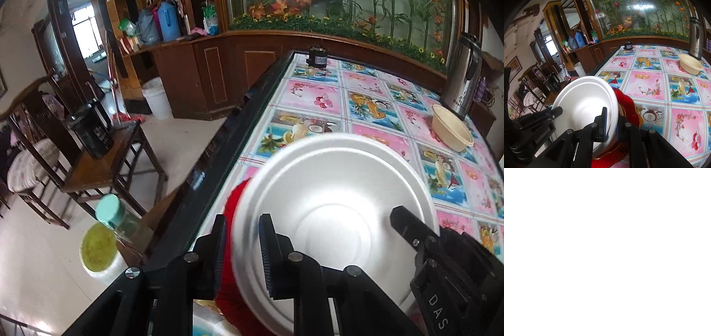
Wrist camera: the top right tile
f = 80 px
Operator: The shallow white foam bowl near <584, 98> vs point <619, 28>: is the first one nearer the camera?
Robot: yes
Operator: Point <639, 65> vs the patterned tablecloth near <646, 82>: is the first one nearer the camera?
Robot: no
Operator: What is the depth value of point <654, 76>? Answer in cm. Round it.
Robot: Its depth is about 26cm.
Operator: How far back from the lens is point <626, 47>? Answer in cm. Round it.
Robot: It's 51cm away.
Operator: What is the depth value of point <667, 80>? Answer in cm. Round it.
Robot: 22cm or so.
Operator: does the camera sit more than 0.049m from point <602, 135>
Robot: yes
